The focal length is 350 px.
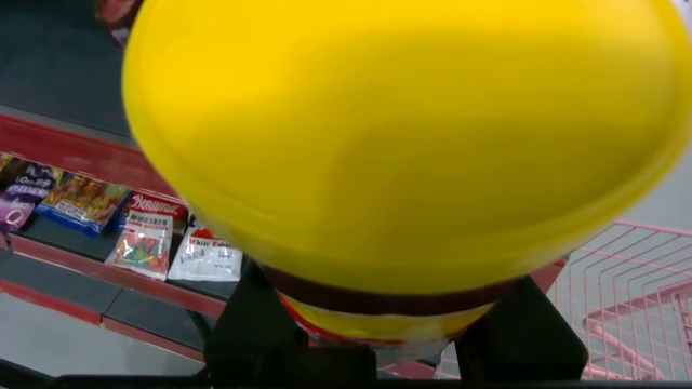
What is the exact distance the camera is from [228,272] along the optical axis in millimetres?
644

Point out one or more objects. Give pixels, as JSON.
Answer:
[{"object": "pink cart", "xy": [638, 313]}]

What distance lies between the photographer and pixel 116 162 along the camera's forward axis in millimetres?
296

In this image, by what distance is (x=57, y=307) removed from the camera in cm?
103.1

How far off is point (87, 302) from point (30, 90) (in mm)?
912

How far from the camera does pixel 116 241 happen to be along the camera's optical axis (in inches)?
27.10

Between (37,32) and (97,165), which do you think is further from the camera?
(37,32)

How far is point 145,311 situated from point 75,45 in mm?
837

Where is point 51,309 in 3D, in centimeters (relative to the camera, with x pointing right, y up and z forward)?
(-88.6, -35.4, 107.6)

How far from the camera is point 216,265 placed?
2.122 ft

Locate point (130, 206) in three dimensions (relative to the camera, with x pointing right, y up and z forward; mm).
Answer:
(-423, -27, 704)

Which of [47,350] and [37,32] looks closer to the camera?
[37,32]

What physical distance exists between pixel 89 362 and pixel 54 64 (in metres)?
0.986

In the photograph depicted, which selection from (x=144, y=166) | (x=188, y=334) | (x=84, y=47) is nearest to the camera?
(x=144, y=166)

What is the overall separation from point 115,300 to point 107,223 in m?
0.458

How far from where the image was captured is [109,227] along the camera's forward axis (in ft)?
2.307

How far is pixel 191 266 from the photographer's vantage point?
25.56 inches

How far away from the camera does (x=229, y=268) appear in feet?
2.118
